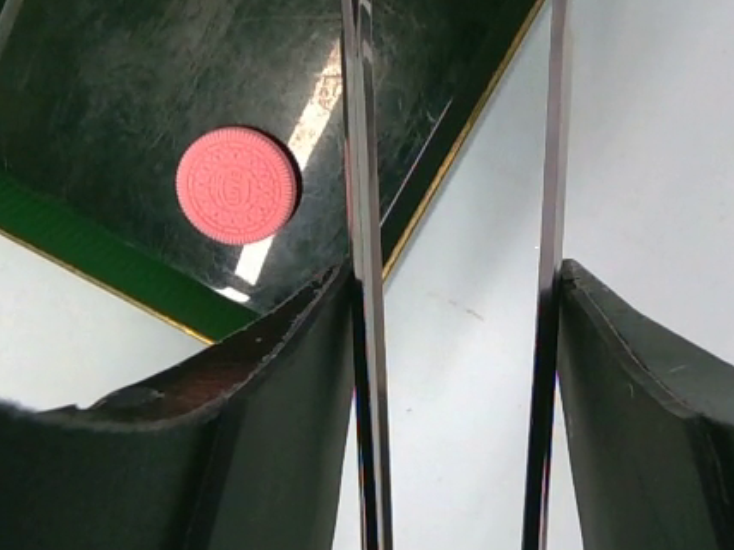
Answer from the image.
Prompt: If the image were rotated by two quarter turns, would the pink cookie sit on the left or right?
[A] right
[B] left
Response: [A]

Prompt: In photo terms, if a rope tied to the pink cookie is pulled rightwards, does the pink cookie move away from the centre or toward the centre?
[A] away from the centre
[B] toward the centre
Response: [B]

